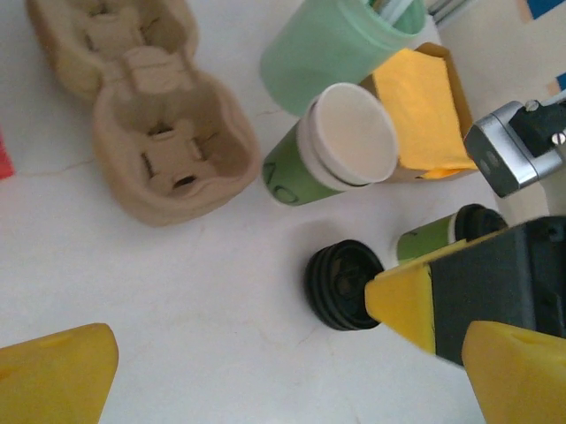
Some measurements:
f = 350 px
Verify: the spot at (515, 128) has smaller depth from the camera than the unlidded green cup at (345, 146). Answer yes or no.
yes
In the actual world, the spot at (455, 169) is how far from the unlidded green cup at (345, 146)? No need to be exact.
29 cm
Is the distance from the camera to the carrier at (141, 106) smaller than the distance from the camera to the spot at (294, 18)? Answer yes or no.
yes
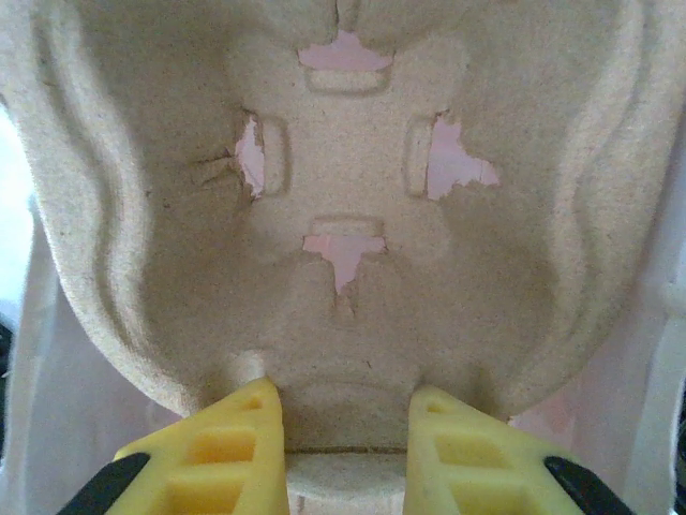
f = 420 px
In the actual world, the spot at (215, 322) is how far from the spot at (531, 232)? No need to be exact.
7 cm
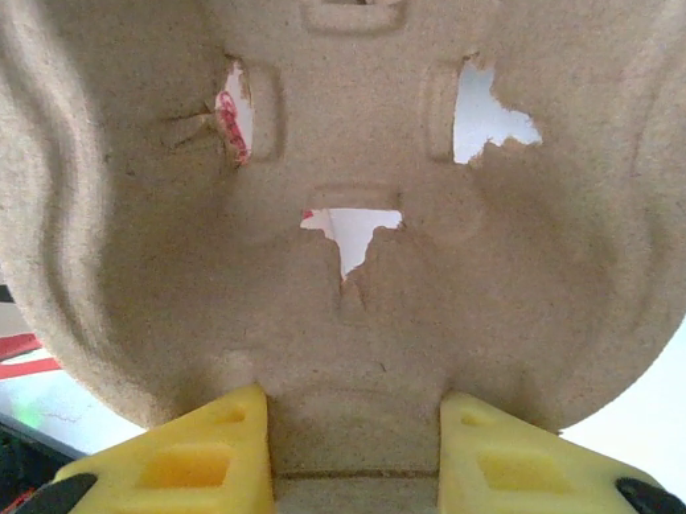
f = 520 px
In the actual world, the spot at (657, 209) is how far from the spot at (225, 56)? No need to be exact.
8 cm
